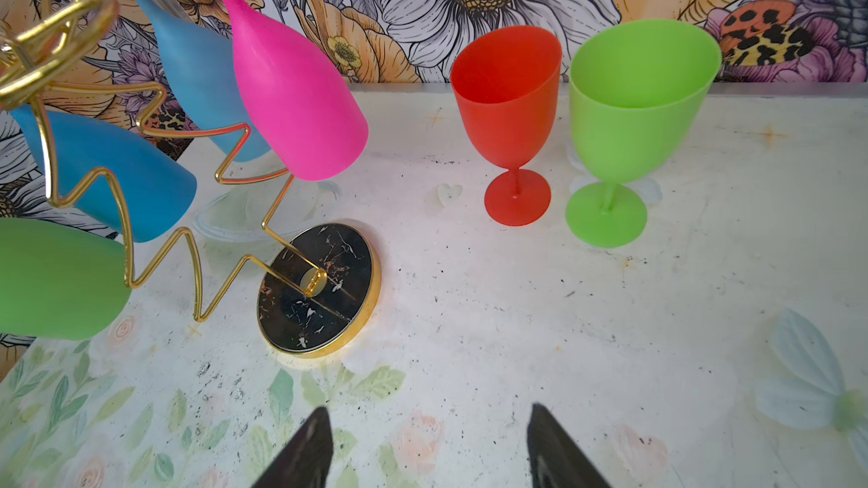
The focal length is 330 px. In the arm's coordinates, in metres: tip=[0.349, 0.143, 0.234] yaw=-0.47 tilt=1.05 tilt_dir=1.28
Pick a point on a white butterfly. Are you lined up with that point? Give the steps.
White butterfly: pixel (808, 403)
Where the gripper would land if lowered vertically: (505, 444)
Offset right in the image ≈ 0.217 m
Offset up in the image ≈ 0.022 m
Image right, in the arm's axes = (cos(yaw), sin(yaw)) = (cos(-0.47), sin(-0.47)) = (0.892, -0.453)
Image up, in the arm's axes = (-sin(yaw), cos(yaw)) = (0.453, 0.892)
Move = offset right × image right + offset up × image up = 0.217 × (0.892, -0.453) + 0.022 × (0.453, 0.892) = (0.204, -0.079) m
New position = tip + move = (0.349, 0.143) + (0.204, -0.079) = (0.553, 0.064) m
Length of the move = √(0.204² + (-0.079)²) = 0.219 m
Lined up (within 0.02 m)? 0.219 ≥ 0.02, so no
